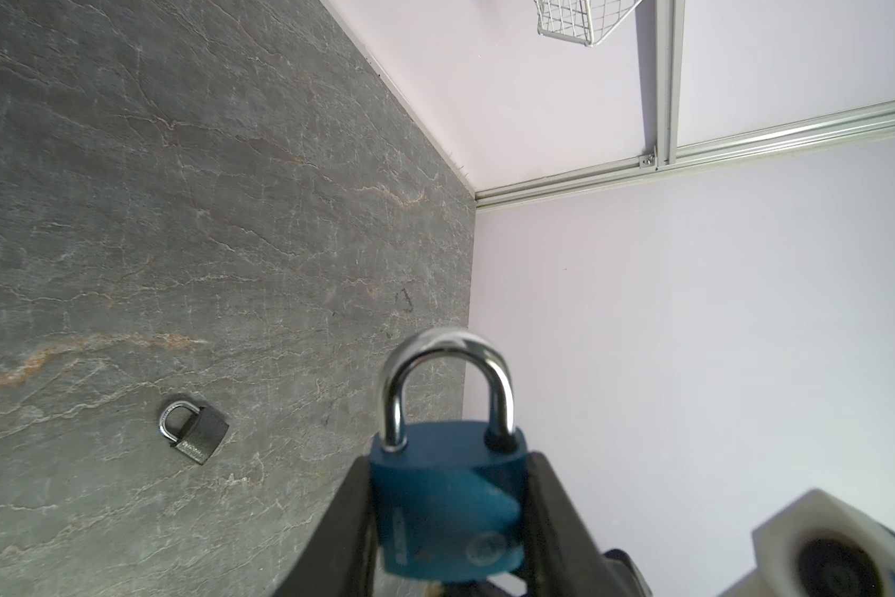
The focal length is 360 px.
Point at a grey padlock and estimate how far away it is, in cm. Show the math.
Position in the image: (197, 441)
Edges: (165, 409), (219, 444)
Size in the image = √((219 − 165)² + (444 − 409)²) = 64 px
True size ≈ 4.8 cm
Depth = focal length × true size / size in the image = 360 × 4.8 / 64 = 27.0 cm
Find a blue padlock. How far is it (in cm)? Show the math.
Position in the image: (451, 479)
Edges: (370, 455), (526, 455)
Size in the image = 526 − 370 = 156 px
True size ≈ 3.5 cm
Depth = focal length × true size / size in the image = 360 × 3.5 / 156 = 8.1 cm
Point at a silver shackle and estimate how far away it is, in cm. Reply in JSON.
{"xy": [440, 341], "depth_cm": 7.7}
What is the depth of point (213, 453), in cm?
30.1
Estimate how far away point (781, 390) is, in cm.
54.3
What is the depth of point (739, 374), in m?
0.570
